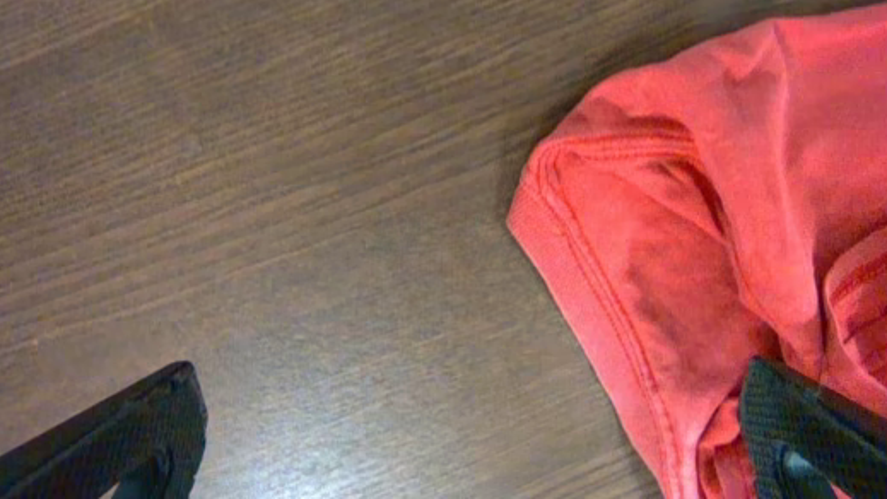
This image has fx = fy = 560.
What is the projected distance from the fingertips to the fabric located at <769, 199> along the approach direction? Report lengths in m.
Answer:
approximately 0.108 m
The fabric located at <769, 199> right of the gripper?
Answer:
yes
